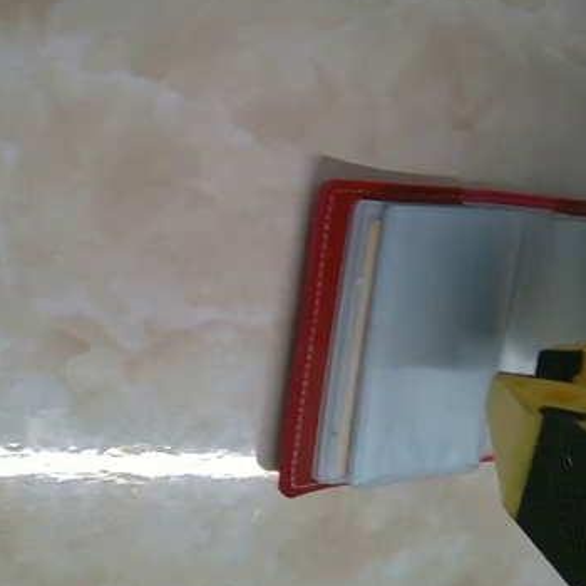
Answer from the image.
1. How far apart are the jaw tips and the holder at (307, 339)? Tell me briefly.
The gap is 117 millimeters.
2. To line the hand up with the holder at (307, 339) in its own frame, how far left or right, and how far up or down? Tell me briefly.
You'd move 24 millimeters to the right and 56 millimeters down.
